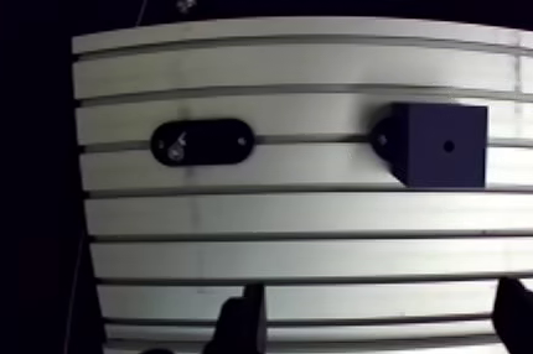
If I drew a straight line from the bolt near (175, 150) to the black holder near (217, 140), how long would it be in cm? Number only.
4.9
Let me know the depth of the black holder near (217, 140). In cm, please. Number only.
45.3
Compute the real length of the black holder near (217, 140). In cm, please. Number only.
10.6
Please determine how far apart the blue block near (444, 161) and the slotted table near (396, 254) are. In cm, please. Number only.
13.2
